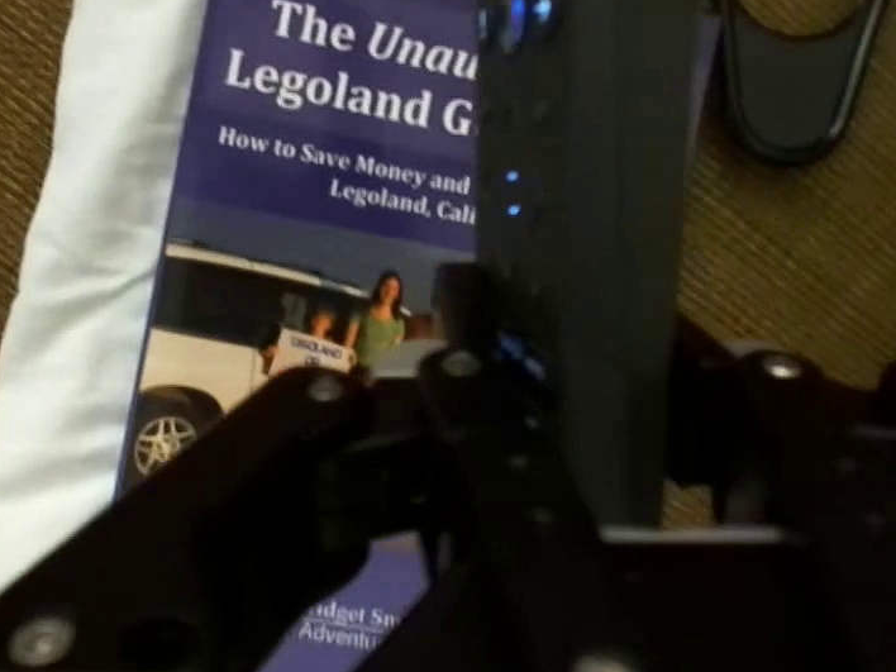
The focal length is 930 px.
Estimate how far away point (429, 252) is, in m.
0.280
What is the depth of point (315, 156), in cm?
27.6
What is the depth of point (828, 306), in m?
0.314
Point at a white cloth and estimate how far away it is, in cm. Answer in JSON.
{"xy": [75, 327], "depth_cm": 27.6}
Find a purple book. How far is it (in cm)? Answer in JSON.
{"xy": [323, 213], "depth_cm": 27.6}
